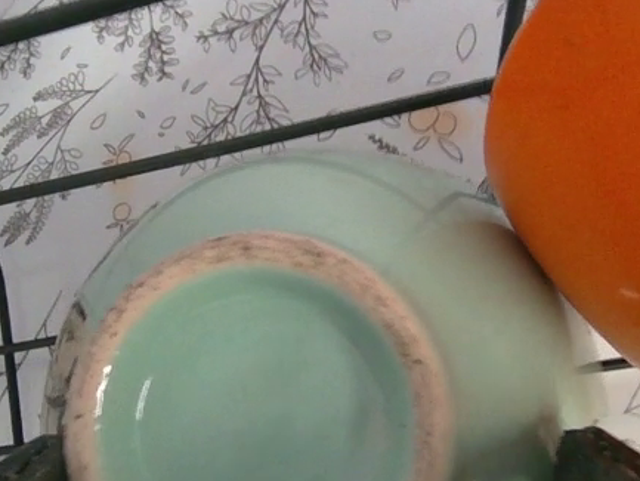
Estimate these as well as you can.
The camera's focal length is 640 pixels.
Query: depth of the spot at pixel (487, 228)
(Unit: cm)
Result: 10.1 cm
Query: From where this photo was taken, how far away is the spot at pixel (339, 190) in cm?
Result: 9.5 cm
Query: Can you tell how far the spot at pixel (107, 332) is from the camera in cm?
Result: 9.0 cm
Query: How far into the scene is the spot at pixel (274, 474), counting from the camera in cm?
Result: 8.9 cm
